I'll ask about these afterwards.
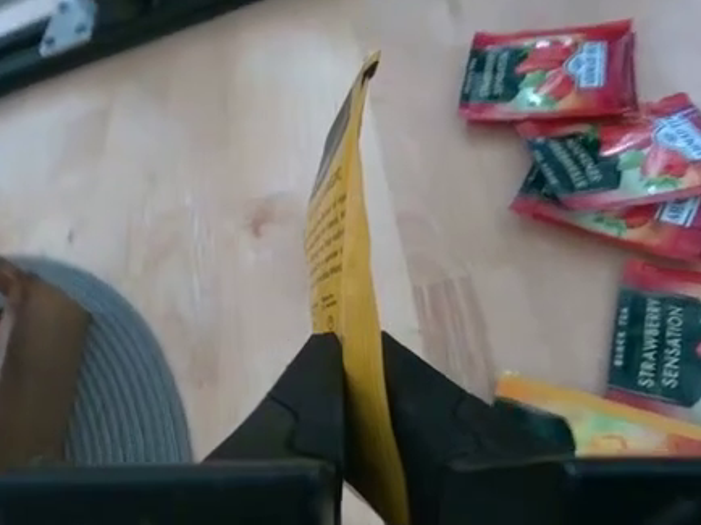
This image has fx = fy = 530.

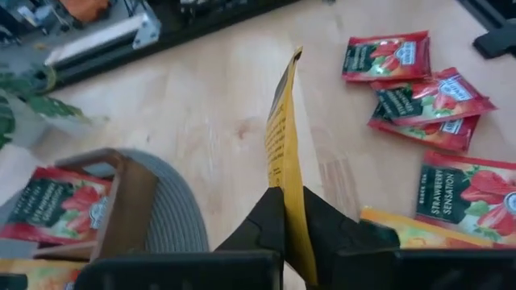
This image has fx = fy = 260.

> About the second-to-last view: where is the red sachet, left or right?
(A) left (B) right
B
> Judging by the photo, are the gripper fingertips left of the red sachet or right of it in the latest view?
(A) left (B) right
A
